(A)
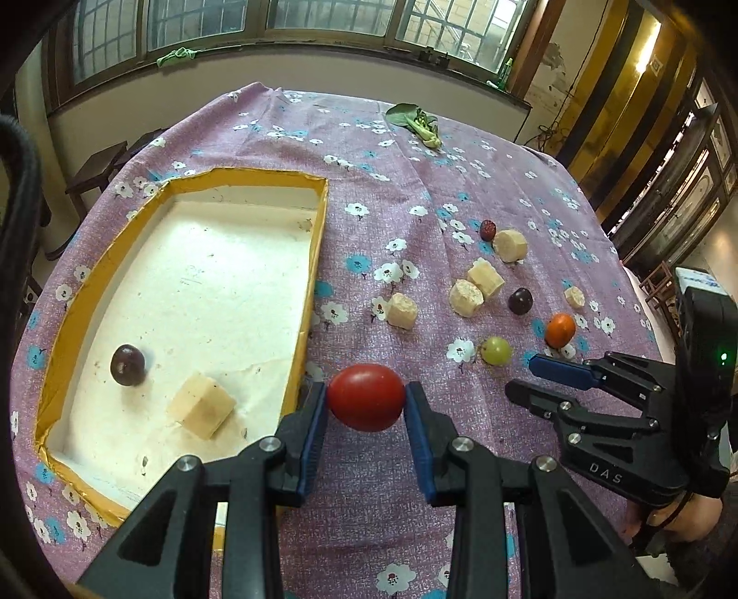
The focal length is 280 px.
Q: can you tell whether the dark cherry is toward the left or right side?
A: left
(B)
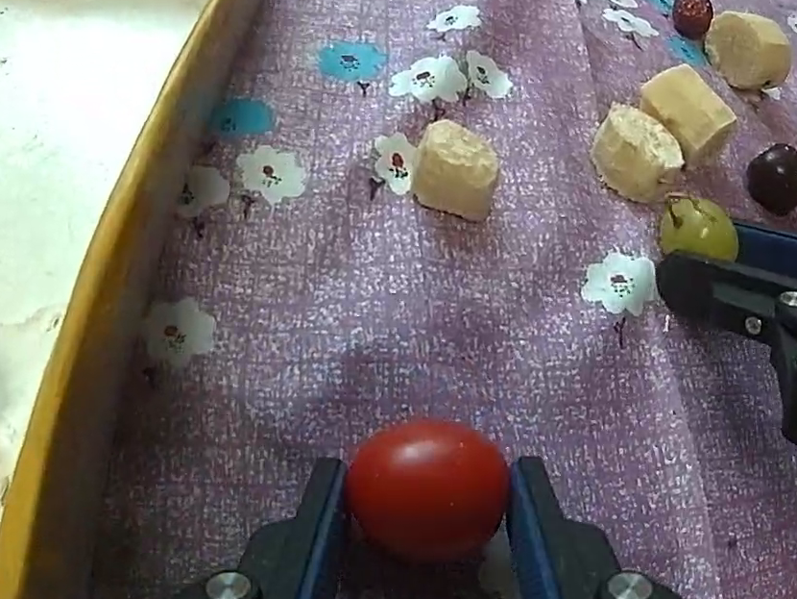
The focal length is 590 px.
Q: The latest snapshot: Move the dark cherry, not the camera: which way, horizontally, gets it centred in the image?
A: left
